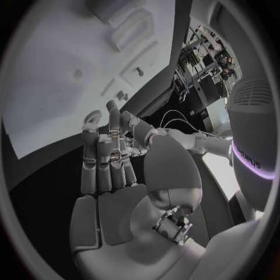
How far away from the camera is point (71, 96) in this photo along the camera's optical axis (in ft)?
0.371

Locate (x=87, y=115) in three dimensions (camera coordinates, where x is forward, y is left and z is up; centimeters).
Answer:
(20.7, 15.3, 5.9)

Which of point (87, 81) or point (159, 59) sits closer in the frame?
point (87, 81)

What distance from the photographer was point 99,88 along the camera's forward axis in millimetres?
158

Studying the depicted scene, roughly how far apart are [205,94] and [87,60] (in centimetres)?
136.5

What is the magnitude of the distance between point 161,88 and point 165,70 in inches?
9.85

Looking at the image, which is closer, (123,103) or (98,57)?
(98,57)

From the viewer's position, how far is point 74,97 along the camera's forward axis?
0.120 metres

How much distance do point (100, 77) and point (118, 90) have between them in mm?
88

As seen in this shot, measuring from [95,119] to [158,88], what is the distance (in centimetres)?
43.6

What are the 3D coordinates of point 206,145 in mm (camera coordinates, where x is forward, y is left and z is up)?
(396, -451, -29)

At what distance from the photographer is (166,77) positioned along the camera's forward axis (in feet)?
1.228

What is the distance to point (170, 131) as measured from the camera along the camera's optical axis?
0.410m

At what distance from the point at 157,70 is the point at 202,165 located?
8.875 feet

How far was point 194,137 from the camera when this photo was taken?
0.432 metres

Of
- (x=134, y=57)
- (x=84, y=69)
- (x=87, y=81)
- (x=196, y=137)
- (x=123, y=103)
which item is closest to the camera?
(x=84, y=69)

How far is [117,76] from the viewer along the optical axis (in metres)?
0.165

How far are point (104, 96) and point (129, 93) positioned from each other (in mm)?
112

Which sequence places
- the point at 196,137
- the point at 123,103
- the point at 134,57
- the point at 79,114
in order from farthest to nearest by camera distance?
the point at 196,137, the point at 123,103, the point at 79,114, the point at 134,57

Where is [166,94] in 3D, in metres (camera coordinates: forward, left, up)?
(0.903, -0.368, 0.463)

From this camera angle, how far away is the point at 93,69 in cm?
10.5

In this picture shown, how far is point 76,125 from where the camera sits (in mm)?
201

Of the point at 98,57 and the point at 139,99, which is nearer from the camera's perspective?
the point at 98,57
